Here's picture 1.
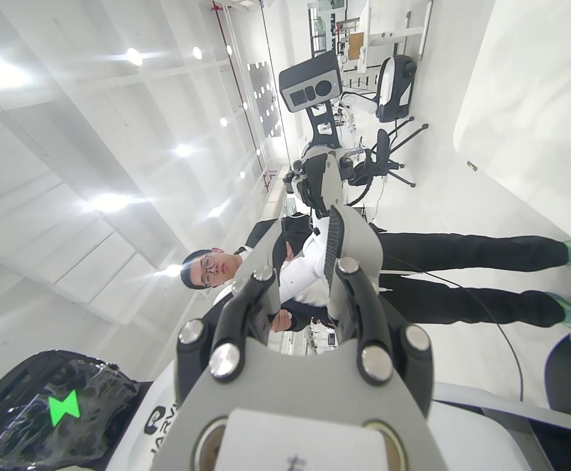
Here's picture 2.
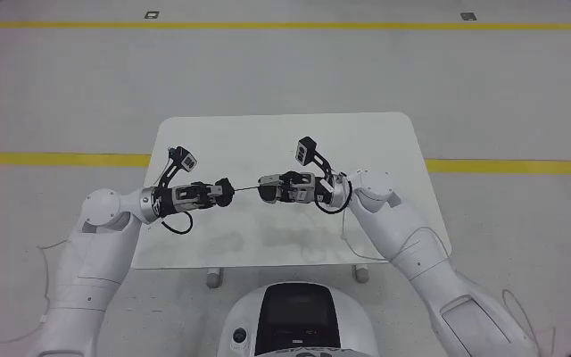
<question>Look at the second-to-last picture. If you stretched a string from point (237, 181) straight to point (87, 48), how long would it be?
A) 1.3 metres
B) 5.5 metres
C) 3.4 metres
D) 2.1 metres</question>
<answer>C)</answer>
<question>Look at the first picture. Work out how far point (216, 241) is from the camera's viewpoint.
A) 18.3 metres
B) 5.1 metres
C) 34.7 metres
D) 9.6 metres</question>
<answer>B)</answer>
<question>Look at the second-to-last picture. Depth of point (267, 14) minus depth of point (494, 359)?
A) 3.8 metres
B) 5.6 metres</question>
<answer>A)</answer>
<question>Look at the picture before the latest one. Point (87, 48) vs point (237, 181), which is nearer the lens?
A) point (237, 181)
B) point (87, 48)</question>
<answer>B)</answer>
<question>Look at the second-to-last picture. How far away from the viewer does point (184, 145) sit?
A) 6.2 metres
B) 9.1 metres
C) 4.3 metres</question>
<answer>C)</answer>
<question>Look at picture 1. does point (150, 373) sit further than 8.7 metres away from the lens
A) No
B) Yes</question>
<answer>A)</answer>
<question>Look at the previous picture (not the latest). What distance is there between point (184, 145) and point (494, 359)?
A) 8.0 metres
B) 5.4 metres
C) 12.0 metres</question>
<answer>B)</answer>
